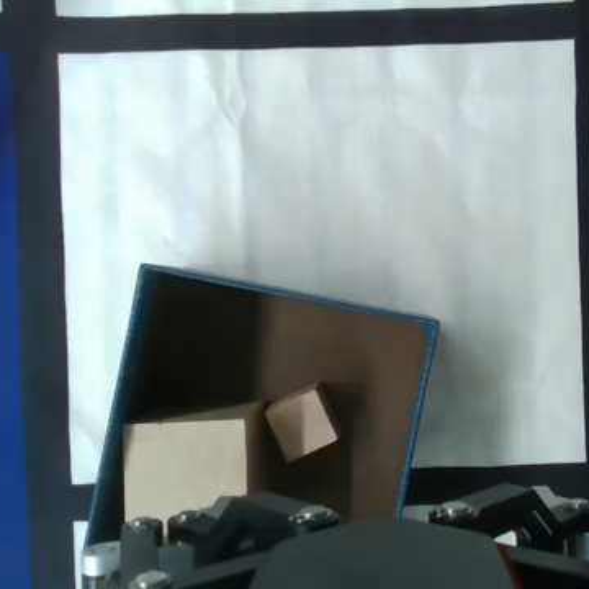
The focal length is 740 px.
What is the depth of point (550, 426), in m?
0.43
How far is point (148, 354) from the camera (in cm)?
39.6
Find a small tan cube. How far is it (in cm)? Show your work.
Pixel: (300, 418)
Opposite edges: (290, 396), (314, 450)
Size in pixels = sqrt((314 - 290)^2 + (450 - 396)^2) = 59 px
True size: about 3.1 cm
Depth = focal length * true size / size in pixels = 740 * 3.1 / 59 = 38.9 cm
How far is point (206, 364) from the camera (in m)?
0.42
